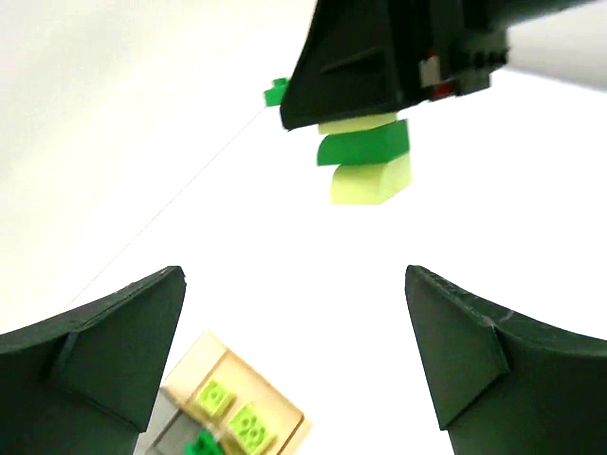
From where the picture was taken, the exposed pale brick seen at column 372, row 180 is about 19.6 centimetres away.
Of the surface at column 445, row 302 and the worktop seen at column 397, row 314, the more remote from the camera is the worktop seen at column 397, row 314.
